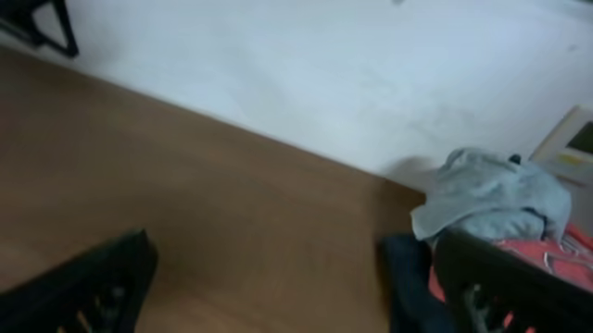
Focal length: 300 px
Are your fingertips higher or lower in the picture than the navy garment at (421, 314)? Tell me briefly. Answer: The fingertips are higher in the picture.
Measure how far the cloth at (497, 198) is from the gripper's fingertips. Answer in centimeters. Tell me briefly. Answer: The gap is 36.2 cm.
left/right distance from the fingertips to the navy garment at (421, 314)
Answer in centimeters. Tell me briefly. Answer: Best guess: 14.9 cm to the right.
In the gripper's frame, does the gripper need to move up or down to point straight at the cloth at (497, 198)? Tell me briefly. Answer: It's down.
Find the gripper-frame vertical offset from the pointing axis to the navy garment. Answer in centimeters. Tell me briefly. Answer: That's 23.5 cm down, gripper frame.
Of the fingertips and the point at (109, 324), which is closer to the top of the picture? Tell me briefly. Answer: The fingertips are nearer the top of the picture than the point at (109, 324).
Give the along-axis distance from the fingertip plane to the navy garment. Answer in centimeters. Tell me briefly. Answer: About 17.6 cm.
